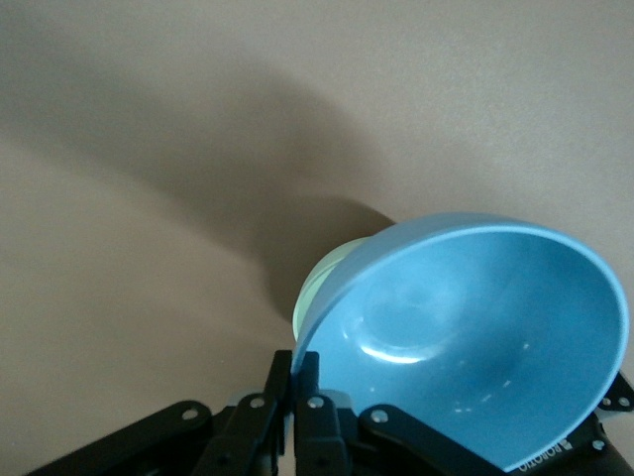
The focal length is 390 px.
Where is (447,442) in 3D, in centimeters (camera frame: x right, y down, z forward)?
(3.3, 5.2, 9.9)

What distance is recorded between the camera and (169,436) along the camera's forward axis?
0.101 meters

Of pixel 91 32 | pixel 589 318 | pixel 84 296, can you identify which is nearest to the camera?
pixel 589 318

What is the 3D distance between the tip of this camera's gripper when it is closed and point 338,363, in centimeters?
3.1

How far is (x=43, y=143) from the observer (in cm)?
26.9

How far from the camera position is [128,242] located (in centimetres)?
30.9

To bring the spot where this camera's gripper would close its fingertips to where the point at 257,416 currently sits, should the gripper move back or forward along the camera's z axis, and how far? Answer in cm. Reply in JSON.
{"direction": "back", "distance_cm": 5.3}

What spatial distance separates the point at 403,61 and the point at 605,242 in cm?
23.8

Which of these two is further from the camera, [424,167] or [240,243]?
[240,243]

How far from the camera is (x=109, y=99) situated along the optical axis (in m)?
0.258

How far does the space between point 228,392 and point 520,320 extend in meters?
0.308

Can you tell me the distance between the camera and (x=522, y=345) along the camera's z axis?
0.595ft

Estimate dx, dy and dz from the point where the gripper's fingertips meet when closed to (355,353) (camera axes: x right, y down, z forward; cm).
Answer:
(2.8, -0.6, 3.1)

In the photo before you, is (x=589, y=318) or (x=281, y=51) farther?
(x=281, y=51)

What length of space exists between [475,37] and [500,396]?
0.720ft

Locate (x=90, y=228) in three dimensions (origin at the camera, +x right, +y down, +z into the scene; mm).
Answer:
(-182, -11, 302)

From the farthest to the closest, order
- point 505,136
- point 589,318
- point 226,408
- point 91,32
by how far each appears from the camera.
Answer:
point 505,136 → point 91,32 → point 589,318 → point 226,408

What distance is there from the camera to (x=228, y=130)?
0.889ft

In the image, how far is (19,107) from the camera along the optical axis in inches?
10.13

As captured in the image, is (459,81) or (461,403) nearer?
(461,403)

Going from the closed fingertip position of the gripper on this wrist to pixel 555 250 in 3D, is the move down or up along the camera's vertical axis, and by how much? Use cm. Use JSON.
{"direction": "up", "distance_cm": 5.9}

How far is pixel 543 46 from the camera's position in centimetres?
25.4

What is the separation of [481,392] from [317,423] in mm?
119

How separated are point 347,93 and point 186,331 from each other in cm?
25.0

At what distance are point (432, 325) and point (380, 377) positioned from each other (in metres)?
0.038

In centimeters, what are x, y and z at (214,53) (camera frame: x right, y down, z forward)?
(-6.9, -12.3, 24.7)

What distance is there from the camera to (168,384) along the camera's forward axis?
1.261ft
